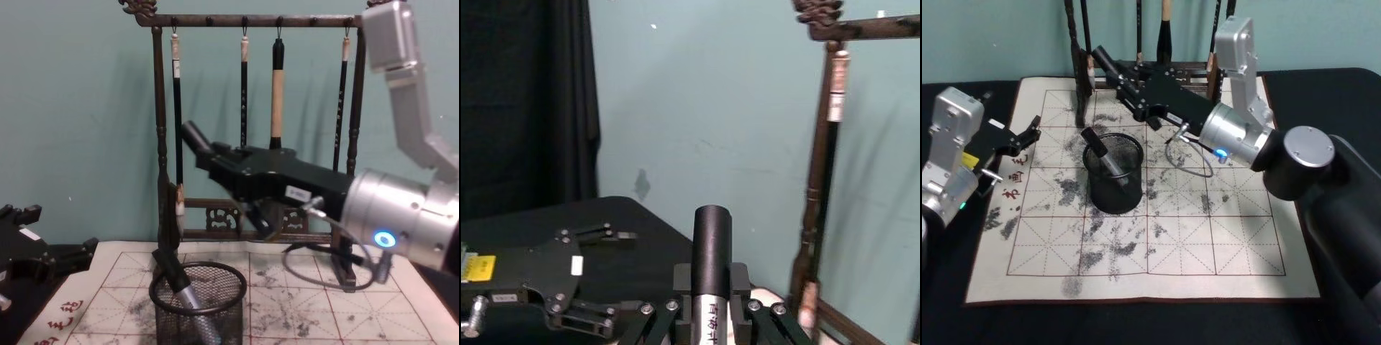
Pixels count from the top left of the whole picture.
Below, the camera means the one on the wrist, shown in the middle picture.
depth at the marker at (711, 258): 163 millimetres
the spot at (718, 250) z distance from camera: 165 millimetres
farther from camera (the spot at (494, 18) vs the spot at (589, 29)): the spot at (589, 29)
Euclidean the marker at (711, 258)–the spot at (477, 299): 235 millimetres
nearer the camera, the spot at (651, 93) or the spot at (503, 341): the spot at (503, 341)
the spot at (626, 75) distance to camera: 819 millimetres
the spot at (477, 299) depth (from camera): 298 millimetres
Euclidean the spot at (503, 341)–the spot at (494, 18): 699 millimetres
